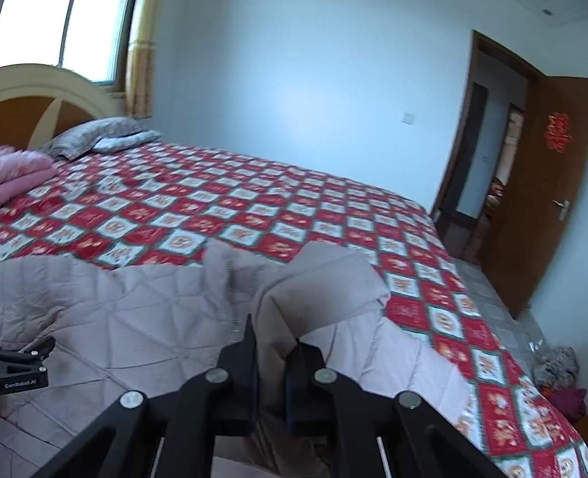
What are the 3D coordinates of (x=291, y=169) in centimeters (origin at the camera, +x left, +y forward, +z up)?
(0.9, 126.6, 32.3)

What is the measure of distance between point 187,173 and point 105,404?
890mm

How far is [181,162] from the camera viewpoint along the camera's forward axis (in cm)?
108.1

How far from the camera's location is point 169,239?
0.528 metres

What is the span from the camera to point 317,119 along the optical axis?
1996mm

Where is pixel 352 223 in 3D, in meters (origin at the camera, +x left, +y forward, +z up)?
(-0.172, 0.801, 0.046)

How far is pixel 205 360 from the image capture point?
0.921ft

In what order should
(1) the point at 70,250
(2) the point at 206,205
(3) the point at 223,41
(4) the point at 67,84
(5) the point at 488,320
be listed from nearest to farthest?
1. (1) the point at 70,250
2. (2) the point at 206,205
3. (4) the point at 67,84
4. (5) the point at 488,320
5. (3) the point at 223,41

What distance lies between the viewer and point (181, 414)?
5.8 cm

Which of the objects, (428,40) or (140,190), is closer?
(140,190)

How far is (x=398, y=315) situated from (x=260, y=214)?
43.3 cm

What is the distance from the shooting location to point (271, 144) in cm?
213.2

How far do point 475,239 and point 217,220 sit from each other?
364.1 centimetres

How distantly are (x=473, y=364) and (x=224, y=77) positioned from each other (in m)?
2.368

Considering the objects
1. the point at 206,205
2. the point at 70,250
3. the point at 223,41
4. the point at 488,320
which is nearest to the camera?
the point at 70,250

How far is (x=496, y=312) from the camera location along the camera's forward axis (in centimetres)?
162.6

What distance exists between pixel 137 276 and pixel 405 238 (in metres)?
0.711

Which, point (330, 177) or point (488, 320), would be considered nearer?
point (330, 177)

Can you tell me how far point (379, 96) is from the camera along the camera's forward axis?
1841 millimetres

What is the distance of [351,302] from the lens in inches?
4.68

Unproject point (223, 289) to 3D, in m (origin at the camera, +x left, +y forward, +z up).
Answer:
(0.099, 0.377, -0.071)

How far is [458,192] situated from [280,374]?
13.320 feet

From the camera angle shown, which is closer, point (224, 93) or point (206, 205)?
point (206, 205)
